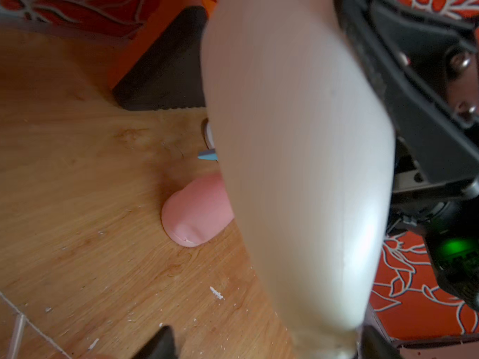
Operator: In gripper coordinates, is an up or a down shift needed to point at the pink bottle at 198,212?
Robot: Down.
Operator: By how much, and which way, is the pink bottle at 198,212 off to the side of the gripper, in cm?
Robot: Left by 9.3 cm.
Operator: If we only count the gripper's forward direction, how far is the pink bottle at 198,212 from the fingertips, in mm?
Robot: About 210 mm.
